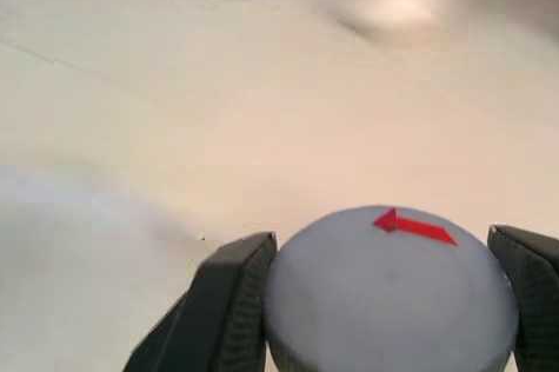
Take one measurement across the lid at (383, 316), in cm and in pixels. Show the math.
Real span ≈ 4.4 cm
Edge pixels: (265, 304), (516, 330)
Apparent span = √((516 − 265)² + (330 − 304)²) = 252 px
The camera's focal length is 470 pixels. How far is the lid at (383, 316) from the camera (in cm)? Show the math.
Distance = focal length × real span ÷ apparent span = 470 × 4.4 ÷ 252 = 8.2 cm
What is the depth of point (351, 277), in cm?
8.2
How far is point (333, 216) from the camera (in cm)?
9.9
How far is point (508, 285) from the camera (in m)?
0.088
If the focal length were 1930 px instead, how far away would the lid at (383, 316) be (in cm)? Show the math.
Distance = focal length × real span ÷ apparent span = 1930 × 4.4 ÷ 252 = 33.7 cm
